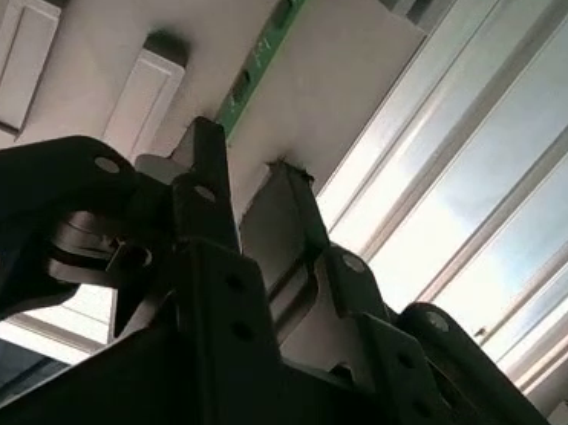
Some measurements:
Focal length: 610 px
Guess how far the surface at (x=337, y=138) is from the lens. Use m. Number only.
0.25

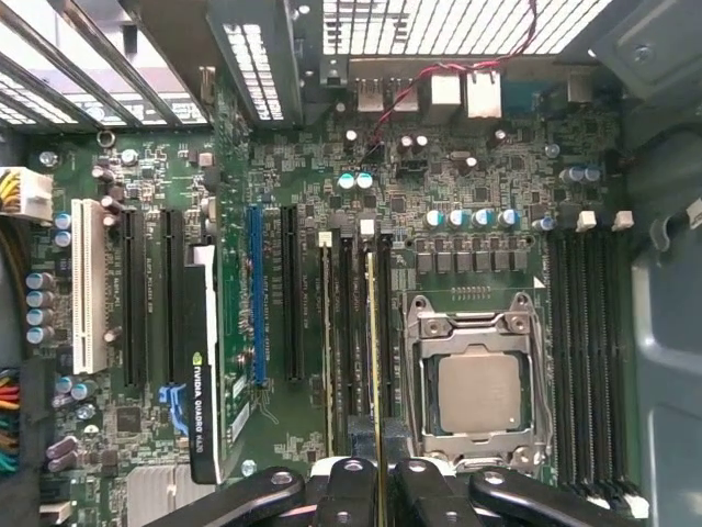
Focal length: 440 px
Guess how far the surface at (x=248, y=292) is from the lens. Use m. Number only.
0.21

